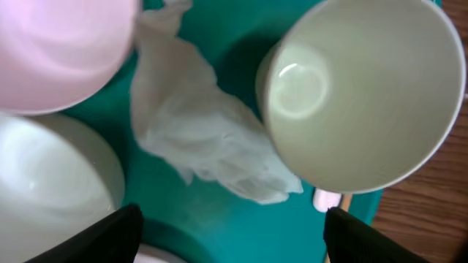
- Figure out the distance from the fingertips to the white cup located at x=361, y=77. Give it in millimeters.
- 105 mm
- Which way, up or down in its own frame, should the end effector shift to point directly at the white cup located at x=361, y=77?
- up
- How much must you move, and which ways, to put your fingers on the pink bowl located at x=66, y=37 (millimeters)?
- left by 106 mm, up by 61 mm, forward by 88 mm
